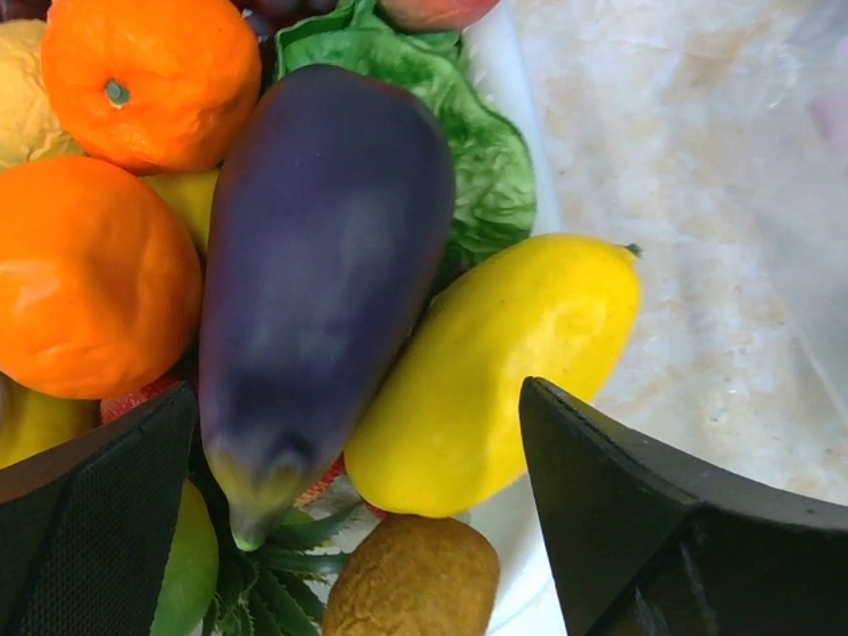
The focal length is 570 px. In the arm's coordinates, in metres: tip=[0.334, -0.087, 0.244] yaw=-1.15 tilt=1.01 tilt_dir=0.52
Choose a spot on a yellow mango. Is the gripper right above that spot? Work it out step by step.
Yellow mango: at (492, 371)
Where the gripper would land: (373, 392)
Error right in the picture ≈ 0.036 m
Error up in the picture ≈ 0.006 m
Picture right, in the arm's axes = (cos(yaw), sin(yaw)) = (cos(-1.15), sin(-1.15)) = (0.408, -0.913)
Picture up, in the arm's axes = (-sin(yaw), cos(yaw)) = (0.913, 0.408)
Move = error right × picture right + error up × picture up = 0.036 × (0.408, -0.913) + 0.006 × (0.913, 0.408) = (0.020, -0.030) m
Goal = tip + move = (0.334, -0.087) + (0.020, -0.030) = (0.354, -0.117) m
Distance to move = √(0.020² + (-0.030)²) = 0.036 m
Lined up (within 0.02 m)? 0.036 ≥ 0.02, so no
